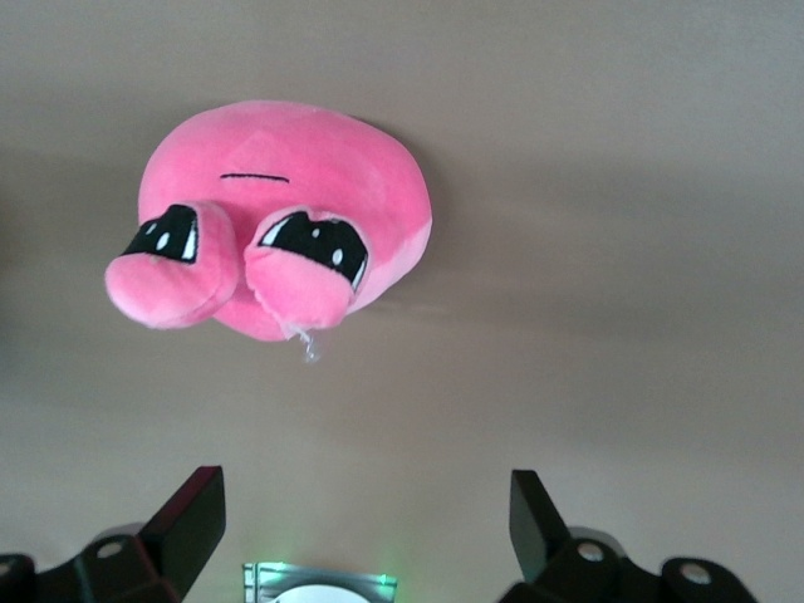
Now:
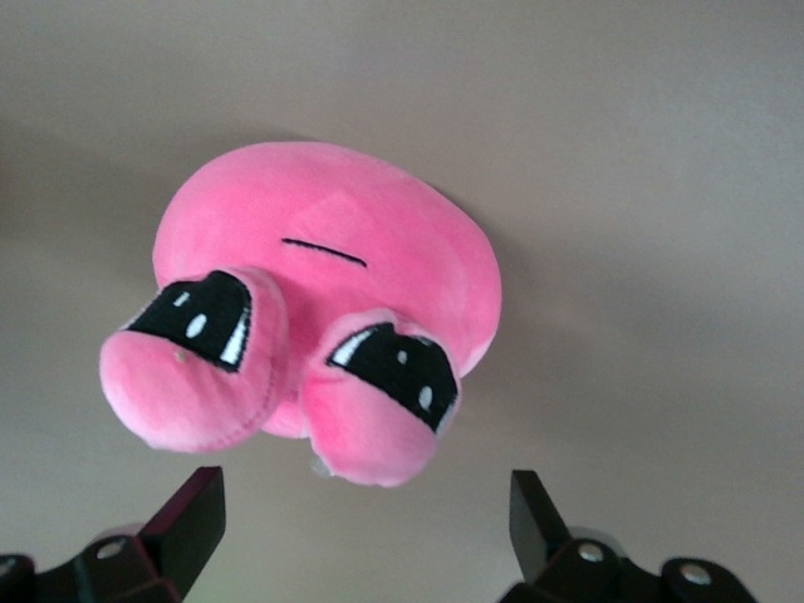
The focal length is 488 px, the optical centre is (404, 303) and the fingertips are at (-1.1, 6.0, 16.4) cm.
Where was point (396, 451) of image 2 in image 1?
[318, 294]
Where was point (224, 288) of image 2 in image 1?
[178, 213]
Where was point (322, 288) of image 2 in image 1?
[256, 203]
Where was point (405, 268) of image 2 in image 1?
[321, 177]
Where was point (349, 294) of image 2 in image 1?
[278, 204]
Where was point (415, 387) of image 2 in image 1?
[328, 250]
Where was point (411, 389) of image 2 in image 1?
[324, 252]
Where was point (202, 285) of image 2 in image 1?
[164, 216]
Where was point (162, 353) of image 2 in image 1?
[142, 261]
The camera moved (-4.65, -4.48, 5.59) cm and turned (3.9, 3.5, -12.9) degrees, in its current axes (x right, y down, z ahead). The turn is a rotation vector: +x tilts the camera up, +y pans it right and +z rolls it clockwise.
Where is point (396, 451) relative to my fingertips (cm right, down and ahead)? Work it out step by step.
Match in image 1: (318, 294)
Lens distortion: small
With the camera's turn undone = (318, 294) rotated by (-3.9, -3.5, 12.9) degrees = (288, 304)
Disparity in y = 304 - 451 = -147 px
Pixels from centre = 304 - 303 = 1 px
Depth = (focal length * move down - pixels from centre * move ahead) / disparity = (488 * (-4.48) - 1 * 5.59) / (-147) = (-2186.24 - 5.59) / (-147) = -2191.83 / (-147) = 14.9 cm
Right of the camera = (x - centre x) * depth / focal length = (396 - 404) * 14.9 / 488 = -0.2 cm
Down from the camera = (y - centre y) * depth / focal length = (451 - 303) * 14.9 / 488 = 4.5 cm
From the fingertips = (right, down, depth) - fingertips = (-0.2, 4.5, 14.9) - (-1.1, 6.0, 16.4) = (0.9, -1.5, -1.5) cm
Would the fingertips close on that exact spot? maybe
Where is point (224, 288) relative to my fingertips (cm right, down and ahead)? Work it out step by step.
Match in image 1: (178, 213)
Lens distortion: small
With the camera's turn undone = (178, 213) rotated by (-3.9, -3.5, 12.9) degrees = (167, 193)
Disparity in y = 193 - 288 = -95 px
Pixels from centre = 193 - 303 = -110 px
Depth = (focal length * move down - pixels from centre * move ahead) / disparity = (488 * (-4.48) - (-110) * 5.59) / (-95) = (-2186.24 - (-614.9)) / (-95) = -1571.34 / (-95) = 16.5 cm
Right of the camera = (x - centre x) * depth / focal length = (224 - 404) * 16.5 / 488 = -6.1 cm
Down from the camera = (y - centre y) * depth / focal length = (288 - 303) * 16.5 / 488 = -0.5 cm
From the fingertips = (right, down, depth) - fingertips = (-6.1, -0.5, 16.5) - (-1.1, 6.0, 16.4) = (-5.0, -6.5, 0.1) cm
Would the fingertips close on that exact spot? no
